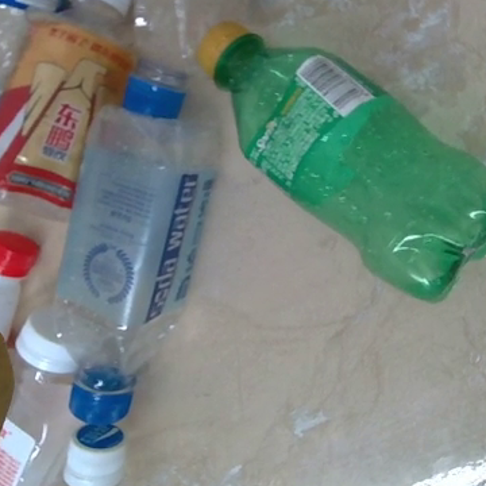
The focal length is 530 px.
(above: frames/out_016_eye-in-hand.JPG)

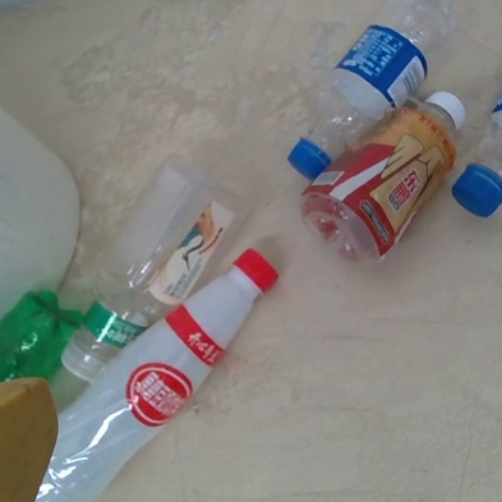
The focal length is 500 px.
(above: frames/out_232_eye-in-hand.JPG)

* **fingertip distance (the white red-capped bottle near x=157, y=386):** 236mm
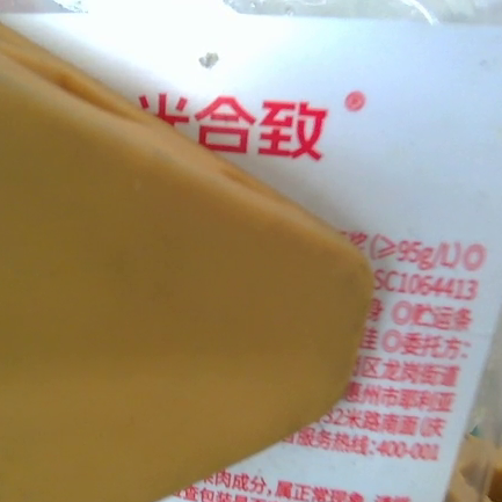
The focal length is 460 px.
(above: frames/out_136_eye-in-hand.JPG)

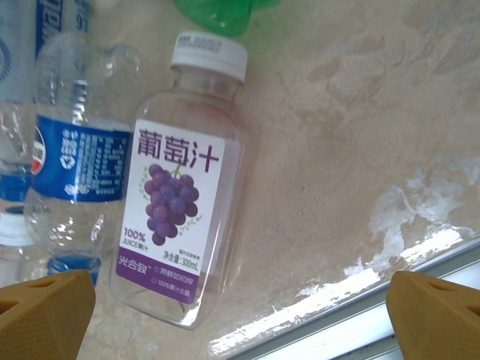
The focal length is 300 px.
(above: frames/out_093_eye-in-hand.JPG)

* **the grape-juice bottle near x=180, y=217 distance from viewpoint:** 158mm
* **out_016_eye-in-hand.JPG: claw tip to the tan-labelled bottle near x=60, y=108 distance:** 209mm
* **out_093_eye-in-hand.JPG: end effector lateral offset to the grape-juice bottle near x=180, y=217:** 32mm to the left
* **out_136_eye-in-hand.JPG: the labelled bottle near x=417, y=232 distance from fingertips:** 62mm
